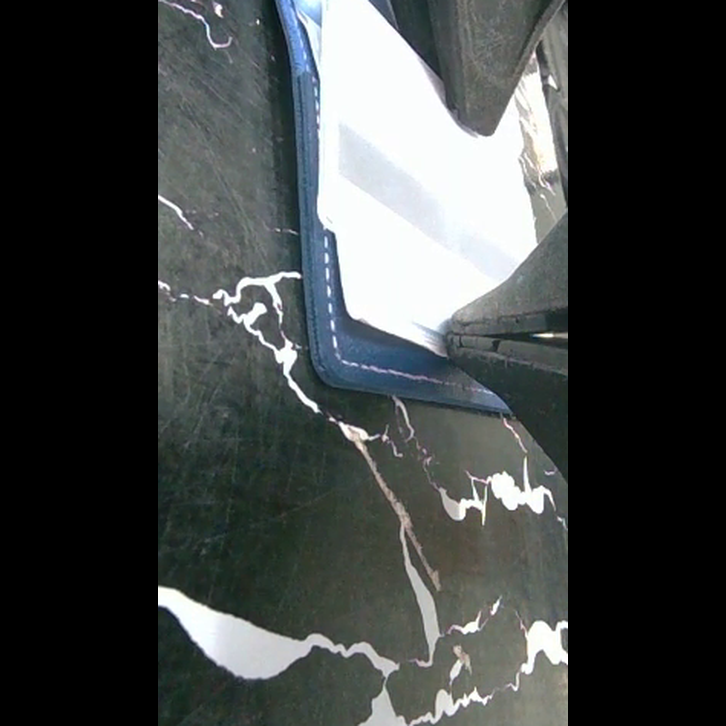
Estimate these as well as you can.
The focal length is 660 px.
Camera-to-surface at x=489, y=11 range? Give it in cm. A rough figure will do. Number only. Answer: 15
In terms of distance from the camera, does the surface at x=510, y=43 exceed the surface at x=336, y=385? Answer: Yes.
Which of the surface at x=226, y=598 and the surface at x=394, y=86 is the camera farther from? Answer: surface at x=394, y=86
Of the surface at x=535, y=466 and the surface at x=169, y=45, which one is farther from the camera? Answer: surface at x=535, y=466
